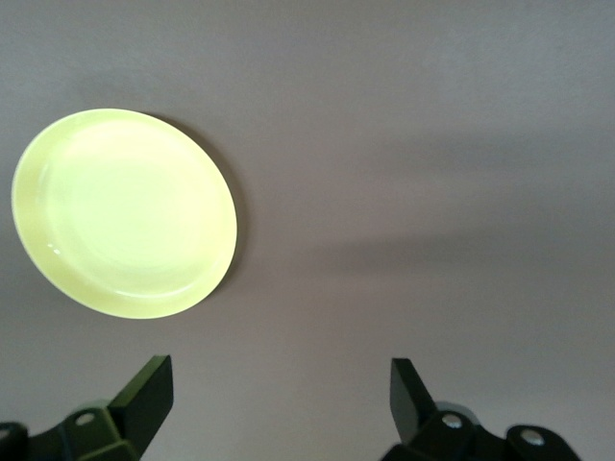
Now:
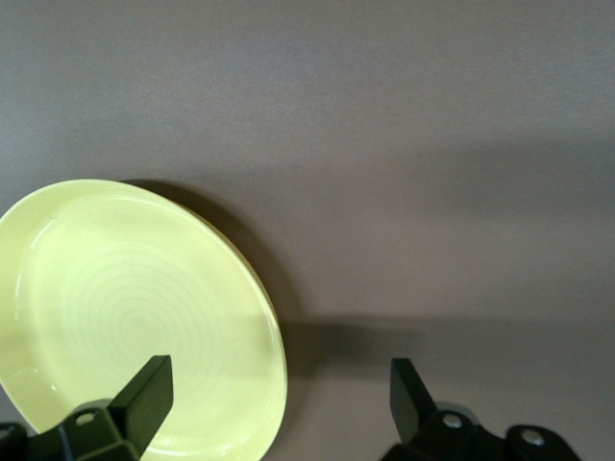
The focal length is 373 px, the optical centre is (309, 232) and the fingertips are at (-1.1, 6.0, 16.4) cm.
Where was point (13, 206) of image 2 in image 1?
[50, 126]
